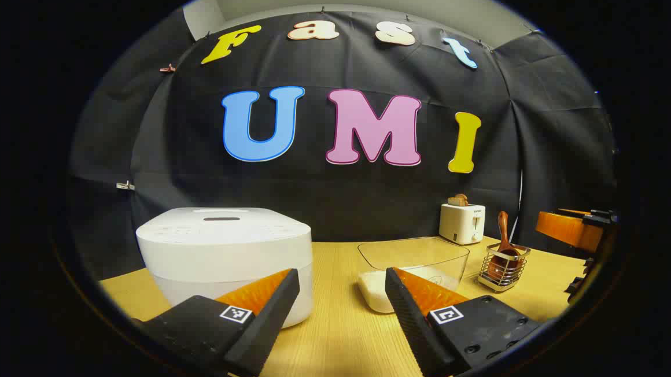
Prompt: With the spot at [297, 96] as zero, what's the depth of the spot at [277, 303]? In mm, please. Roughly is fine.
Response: -500

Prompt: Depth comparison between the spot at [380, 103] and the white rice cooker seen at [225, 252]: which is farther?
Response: spot at [380, 103]

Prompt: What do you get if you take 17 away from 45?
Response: You get 28

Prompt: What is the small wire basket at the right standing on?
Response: The wire basket is standing on the wooden table.

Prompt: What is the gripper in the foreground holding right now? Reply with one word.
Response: Nothing

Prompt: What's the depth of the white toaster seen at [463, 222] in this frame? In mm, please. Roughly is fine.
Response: 578

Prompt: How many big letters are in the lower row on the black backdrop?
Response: There are three big letters in the lower row.

